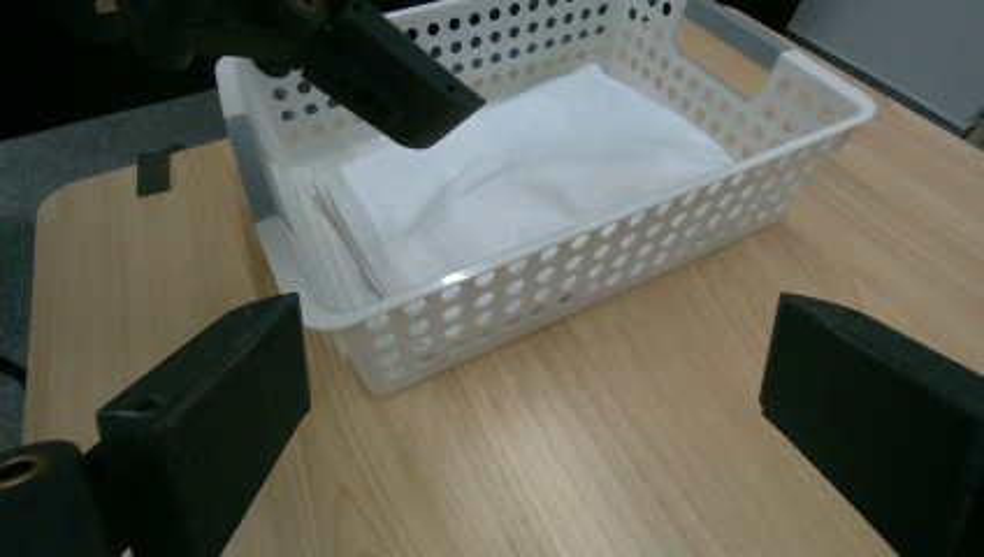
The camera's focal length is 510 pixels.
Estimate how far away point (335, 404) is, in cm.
24.3
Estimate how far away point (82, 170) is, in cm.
128.3
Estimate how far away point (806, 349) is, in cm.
8.2
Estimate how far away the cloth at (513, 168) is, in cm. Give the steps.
True size: about 22.1 cm
Endpoints: (347, 234), (665, 109)
Size in the image = sqrt((665 - 347)^2 + (234 - 109)^2) = 342 px
Distance from the camera = focal length * true size / size in the image = 510 * 22.1 / 342 = 33.0 cm
